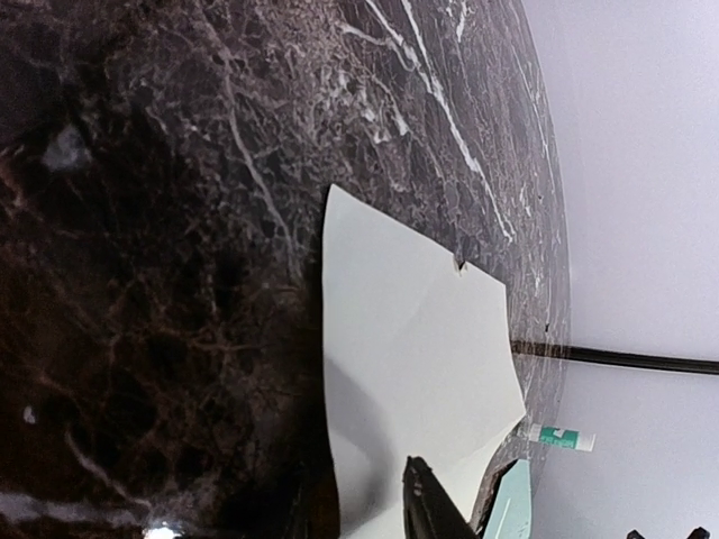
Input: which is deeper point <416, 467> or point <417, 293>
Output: Point <417, 293>.
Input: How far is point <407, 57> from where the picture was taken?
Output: 129 mm.
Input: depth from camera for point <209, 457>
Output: 72 mm.
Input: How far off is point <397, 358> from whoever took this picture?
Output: 131 mm.
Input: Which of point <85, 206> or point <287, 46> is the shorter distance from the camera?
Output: Point <85, 206>.
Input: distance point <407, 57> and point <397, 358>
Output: 110 mm.
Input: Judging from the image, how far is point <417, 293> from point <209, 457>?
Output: 93 mm.
